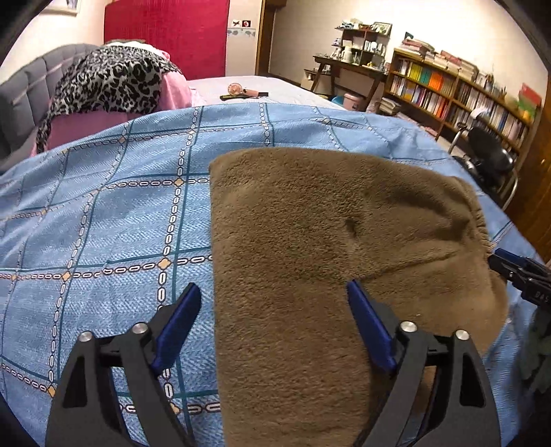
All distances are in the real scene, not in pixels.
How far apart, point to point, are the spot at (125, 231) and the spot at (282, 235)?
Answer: ~18.5 centimetres
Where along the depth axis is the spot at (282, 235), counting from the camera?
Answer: ~11.2 centimetres
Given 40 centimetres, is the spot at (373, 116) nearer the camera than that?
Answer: No
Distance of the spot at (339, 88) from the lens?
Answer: ~263.6 centimetres
